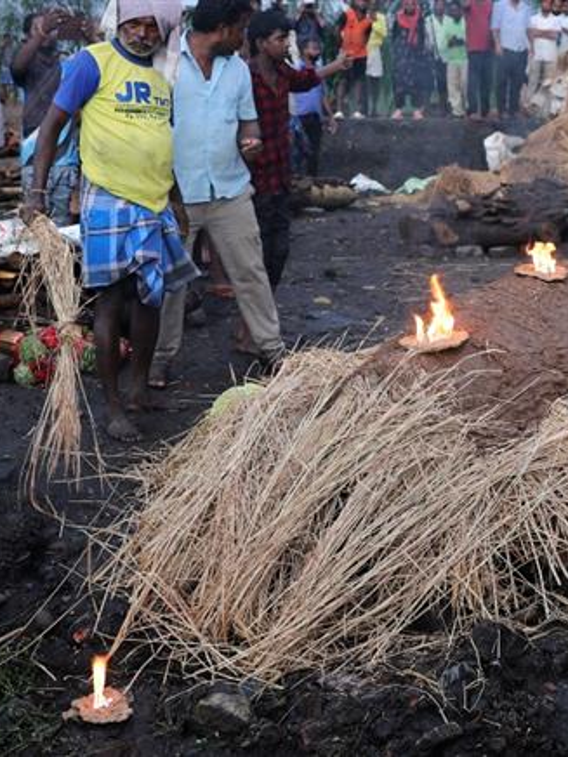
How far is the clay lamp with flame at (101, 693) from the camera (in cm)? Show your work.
Edge pixels: (101, 653), (101, 725)
Real size ≈ 20.2 cm
Apparent size = 725 - 653 = 72 px
Focal length ≈ 1300 px
Distance = focal length × real size / apparent size = 1300 × 20.2 / 72 = 364.7 cm
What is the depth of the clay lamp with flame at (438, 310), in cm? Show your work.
Edge pixels: (439, 274), (404, 348)
Real size ≈ 28.6 cm
Apparent size = √((439 - 404)² + (348 - 274)²) = 82 px
Distance = focal length × real size / apparent size = 1300 × 28.6 / 82 = 453.4 cm
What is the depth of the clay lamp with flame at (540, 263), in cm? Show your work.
Edge pixels: (513, 270), (567, 270)
Real size ≈ 22.0 cm
Apparent size = 567 - 513 = 54 px
Distance = focal length × real size / apparent size = 1300 × 22.0 / 54 = 529.6 cm
